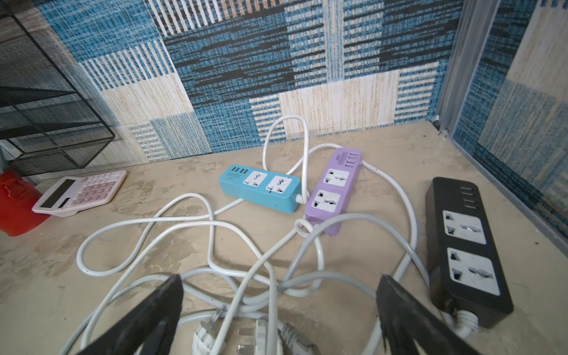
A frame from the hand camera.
The depth of the point at x=239, y=181 is 35.8 cm.
The depth of the point at x=152, y=343 is 7.9 cm.
The actual distance between the point at x=70, y=106 and the point at x=45, y=227 is close to 27.1 cm.
From the point at x=152, y=343 to the point at x=103, y=302 it is 27.0 cm.
Taking depth into account, the point at x=101, y=256 and the point at x=167, y=152 are 29.4 cm apart.
From where the picture was taken, the point at x=103, y=302 is about 25.9 cm away.
